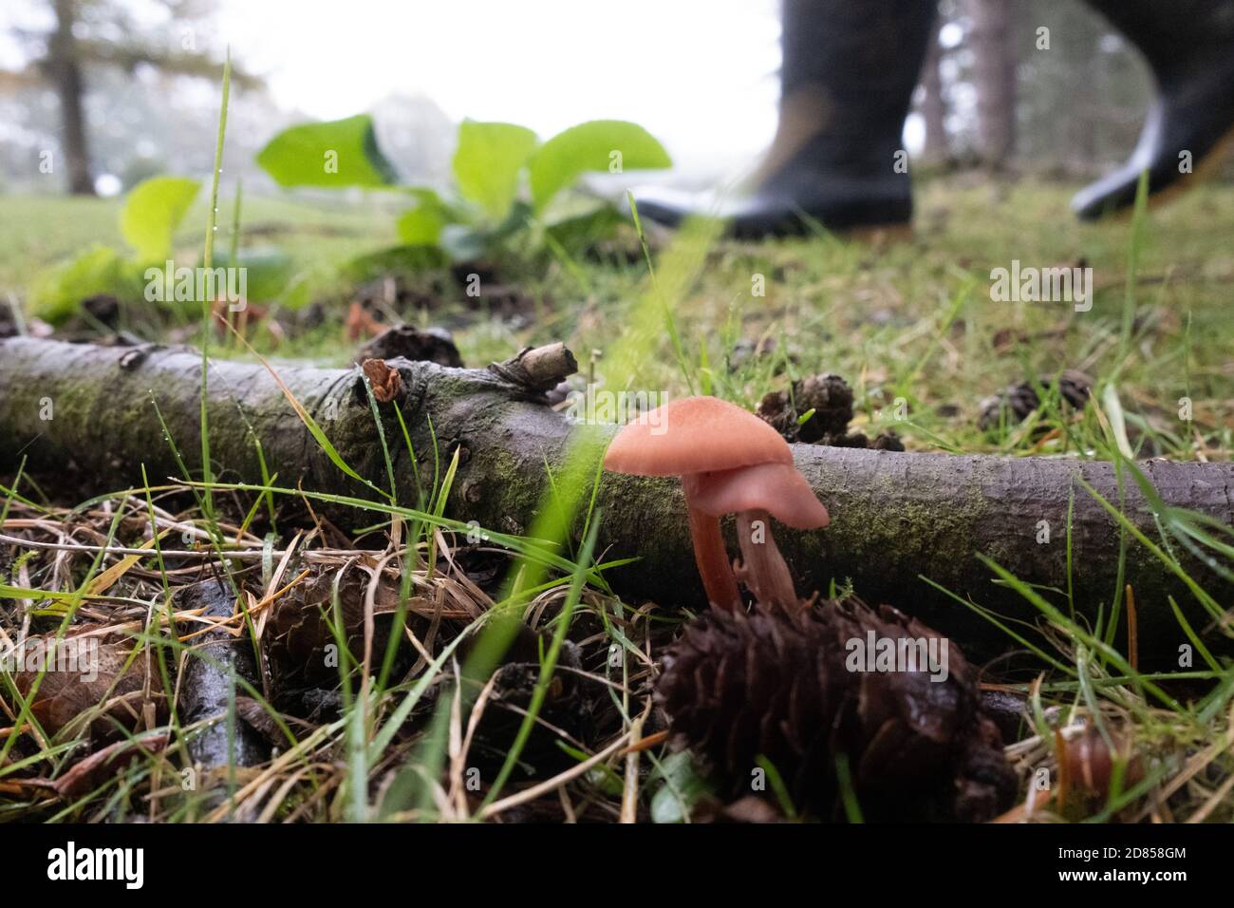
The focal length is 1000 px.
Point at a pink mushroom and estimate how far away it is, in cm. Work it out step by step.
Position in the image: (719, 483)
Endpoints: (662, 406), (794, 602)
Size in the image = √((794 - 662)² + (602 - 406)²) = 236 px
True size ≈ 4.3 cm
Distance = focal length · true size / size in the image = 1000 · 4.3 / 236 = 18.2 cm
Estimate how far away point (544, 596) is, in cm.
20.5
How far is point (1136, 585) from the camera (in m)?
0.194
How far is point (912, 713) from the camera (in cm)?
16.3
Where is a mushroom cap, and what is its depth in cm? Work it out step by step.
Position in the image: (694, 439)
Endpoints: (609, 444), (780, 436)
Size in the image = √((780 - 609)² + (444 - 436)²) = 171 px
True size ≈ 3.1 cm
Distance = focal length · true size / size in the image = 1000 · 3.1 / 171 = 18.1 cm
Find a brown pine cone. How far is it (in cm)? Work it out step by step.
Position in the image: (835, 711)
Endpoints: (665, 657), (1013, 773)
Size in the image = √((1013 - 665)² + (773 - 657)²) = 367 px
True size ≈ 6.1 cm
Distance = focal length · true size / size in the image = 1000 · 6.1 / 367 = 16.6 cm
